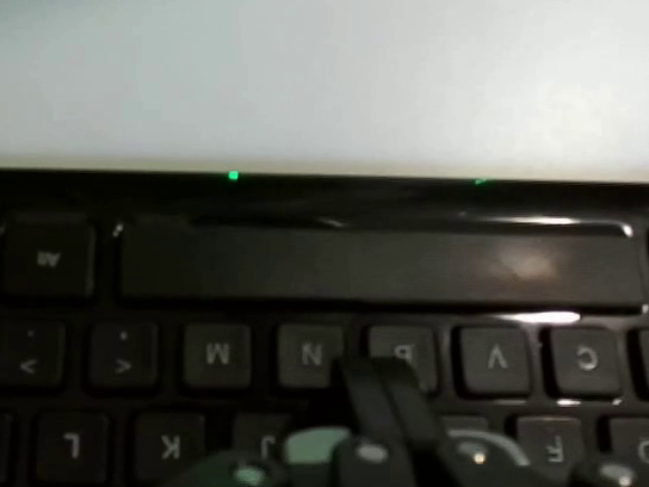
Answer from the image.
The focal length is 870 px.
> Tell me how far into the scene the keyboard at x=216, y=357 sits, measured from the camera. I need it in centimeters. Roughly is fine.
~18 cm.
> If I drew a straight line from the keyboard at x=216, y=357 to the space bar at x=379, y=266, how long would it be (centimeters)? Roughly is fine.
~4 cm.
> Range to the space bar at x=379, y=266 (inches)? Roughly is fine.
~7 in.
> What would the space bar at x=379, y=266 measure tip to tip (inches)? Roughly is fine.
~4 in.
